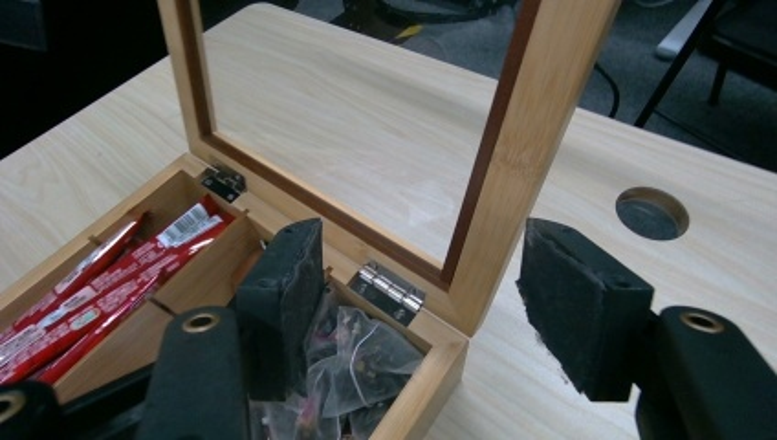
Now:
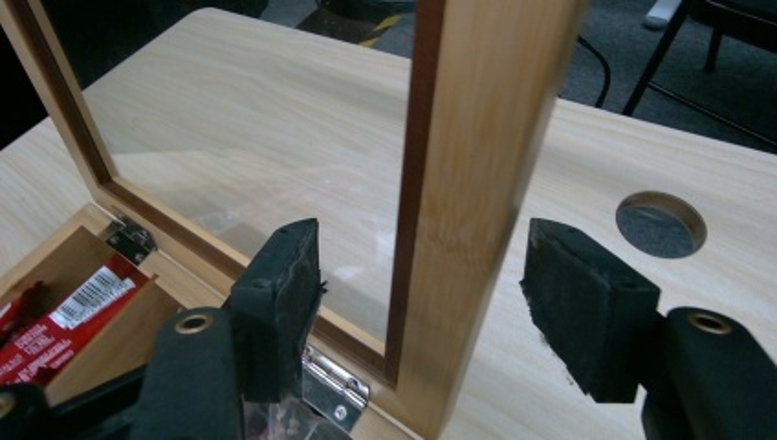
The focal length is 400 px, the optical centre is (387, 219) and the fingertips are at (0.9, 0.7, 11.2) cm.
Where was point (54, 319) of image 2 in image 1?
[160, 240]
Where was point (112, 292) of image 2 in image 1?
[204, 224]
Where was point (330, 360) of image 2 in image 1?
[394, 274]
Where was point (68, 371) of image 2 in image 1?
[176, 279]
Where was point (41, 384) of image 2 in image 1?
[160, 282]
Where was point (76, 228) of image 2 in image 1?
[176, 171]
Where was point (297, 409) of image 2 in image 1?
[360, 315]
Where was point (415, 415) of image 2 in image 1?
[460, 312]
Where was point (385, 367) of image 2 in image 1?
[442, 276]
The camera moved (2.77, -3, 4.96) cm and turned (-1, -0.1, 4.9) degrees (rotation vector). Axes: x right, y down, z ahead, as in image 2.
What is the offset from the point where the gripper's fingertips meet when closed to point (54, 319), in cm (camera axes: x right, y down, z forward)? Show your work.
In image 1: (160, 240)
Lens distortion: small
Without the rotation = (160, 240) rotated by (1, 0.1, -4.9) degrees = (164, 252)
Parallax in x = 164 - 54 = 110 px
Pixels from centre = 164 - 387 = -223 px
Depth = (focal length × move right - pixels from centre × move ahead) / parallax = (400 × 2.77 - (-223) × 4.96) / 110 = (1108 - (-1106.08)) / 110 = 2214.08 / 110 = 20.1 cm
Right of the camera ≈ -17.0 cm
Down from the camera ≈ 5.1 cm
Offset = (right, down, depth) - fingertips = (-17.0, 5.1, 20.1) - (0.9, 0.7, 11.2) = (-17.9, 4.4, 8.9) cm
Between the fingers? no
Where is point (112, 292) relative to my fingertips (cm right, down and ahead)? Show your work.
In image 1: (204, 224)
Lens distortion: small
Without the rotation = (204, 224) rotated by (1, 0.1, -4.9) degrees = (206, 233)
Parallax in x = 206 - 112 = 94 px
Pixels from centre = 206 - 387 = -181 px
Depth = (focal length × move right - pixels from centre × move ahead) / parallax = (400 × 2.77 - (-181) × 4.96) / 94 = (1108 - (-897.76)) / 94 = 2005.76 / 94 = 21.3 cm
Right of the camera ≈ -14.8 cm
Down from the camera ≈ 3.9 cm
Offset = (right, down, depth) - fingertips = (-14.8, 3.9, 21.3) - (0.9, 0.7, 11.2) = (-15.7, 3.2, 10.1) cm
Between the fingers? no
